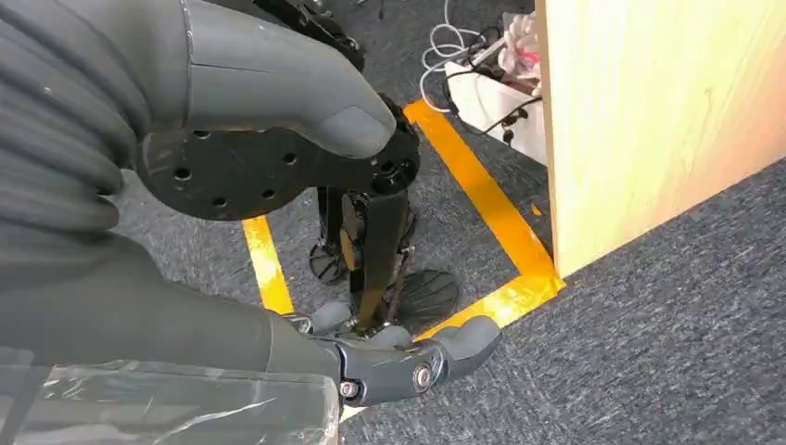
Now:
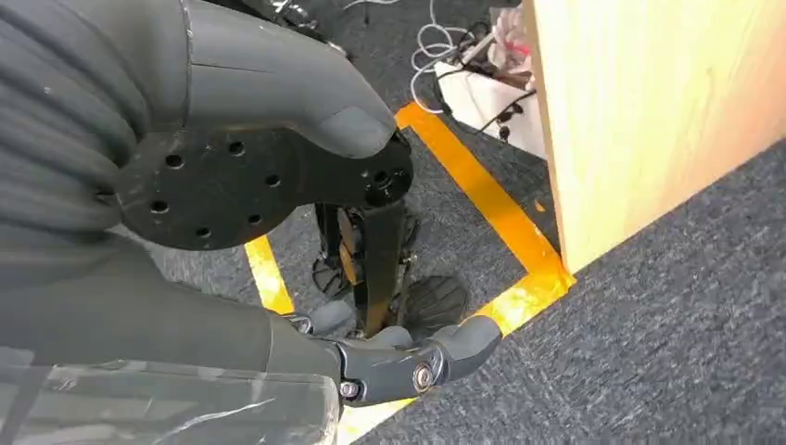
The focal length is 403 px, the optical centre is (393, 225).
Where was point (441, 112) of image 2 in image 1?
[448, 111]
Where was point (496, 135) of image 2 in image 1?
[499, 138]
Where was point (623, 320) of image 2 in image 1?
[607, 325]
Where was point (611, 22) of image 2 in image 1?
[618, 36]
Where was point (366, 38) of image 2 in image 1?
[379, 33]
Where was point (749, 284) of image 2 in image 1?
[730, 299]
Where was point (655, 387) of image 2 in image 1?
[633, 391]
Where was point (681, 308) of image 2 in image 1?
[664, 317]
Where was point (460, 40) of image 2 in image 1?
[471, 42]
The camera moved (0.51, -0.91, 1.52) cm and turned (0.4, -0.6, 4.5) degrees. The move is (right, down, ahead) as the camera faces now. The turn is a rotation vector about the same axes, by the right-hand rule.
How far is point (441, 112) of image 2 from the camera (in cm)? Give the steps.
Same point in image 1: (448, 111)
Lens distortion: small
With the camera's turn undone = (448, 111) rotated by (-0.4, 0.6, -4.5) degrees = (443, 110)
Shift in x = 443 - 441 = 2 px, too small to triangulate
Estimated depth ≈ 90.0 cm
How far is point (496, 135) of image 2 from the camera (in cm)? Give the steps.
Same point in image 1: (499, 138)
Lens distortion: small
With the camera's turn undone = (499, 138) rotated by (-0.4, 0.6, -4.5) degrees = (496, 132)
Shift in y = 132 - 135 = -3 px, too small to triangulate
Estimated depth ≈ 79.6 cm
